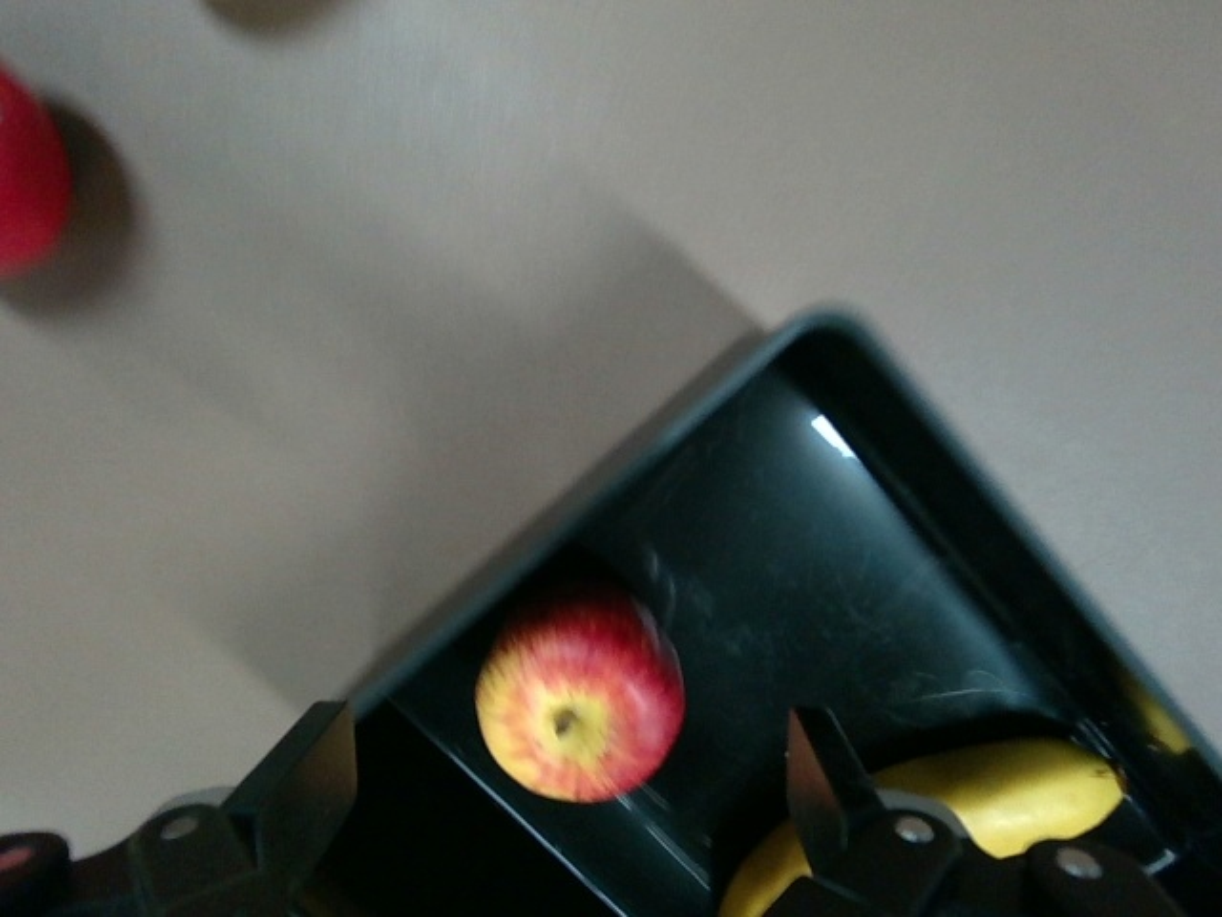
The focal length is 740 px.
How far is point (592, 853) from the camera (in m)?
0.34
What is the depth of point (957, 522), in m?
0.28
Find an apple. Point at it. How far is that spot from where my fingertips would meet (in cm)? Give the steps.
Where the fingertips would meet: at (570, 746), depth ≈ 16.4 cm
Apple: at (579, 688), depth ≈ 24.0 cm
Ahead = object depth − fingertip depth = 24.0 − 16.4 = 7.6 cm
Right of the fingertips ≈ -0.2 cm
Down from the fingertips ≈ 1.0 cm
Straight-line distance = √(ahead² + right² + down²) = √(7.6² + (-0.2)² + 1.0²) = 7.7 cm
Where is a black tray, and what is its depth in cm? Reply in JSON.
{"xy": [821, 553], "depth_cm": 29.6}
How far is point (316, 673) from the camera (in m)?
0.32
